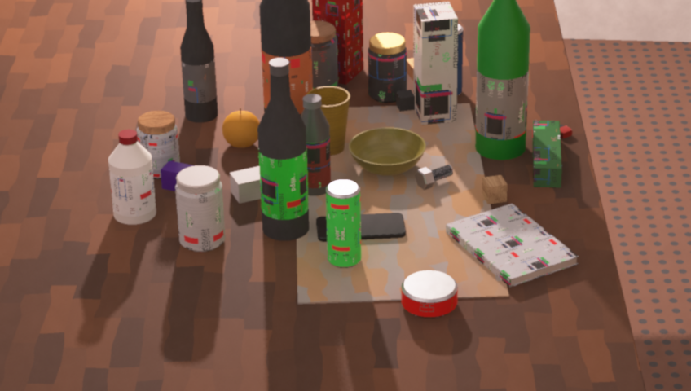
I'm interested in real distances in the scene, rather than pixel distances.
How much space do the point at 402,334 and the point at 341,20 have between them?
827 millimetres

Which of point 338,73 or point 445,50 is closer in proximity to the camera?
point 445,50

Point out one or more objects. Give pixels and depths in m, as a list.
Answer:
- cube [494, 189]: 2.925 m
- jar [159, 138]: 2.987 m

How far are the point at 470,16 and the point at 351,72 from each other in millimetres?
363

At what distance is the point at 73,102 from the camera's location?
3.282 meters

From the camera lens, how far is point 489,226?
2848 mm

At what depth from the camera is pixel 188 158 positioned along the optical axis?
3093mm

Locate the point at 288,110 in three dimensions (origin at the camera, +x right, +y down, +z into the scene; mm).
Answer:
(-89, -132, 2752)

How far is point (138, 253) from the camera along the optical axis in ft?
9.284

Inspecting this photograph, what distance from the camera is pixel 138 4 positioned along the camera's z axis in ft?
11.975

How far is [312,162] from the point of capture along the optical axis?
2.936m

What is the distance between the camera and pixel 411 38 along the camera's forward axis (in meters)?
3.488

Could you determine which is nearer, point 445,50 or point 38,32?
point 445,50

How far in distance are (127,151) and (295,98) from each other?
1.257 feet

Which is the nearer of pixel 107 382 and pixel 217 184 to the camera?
pixel 107 382

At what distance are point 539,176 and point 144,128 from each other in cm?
66.9

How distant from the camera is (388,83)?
127.17 inches

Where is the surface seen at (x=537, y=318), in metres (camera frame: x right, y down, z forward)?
(0.287, 0.185, 2.654)
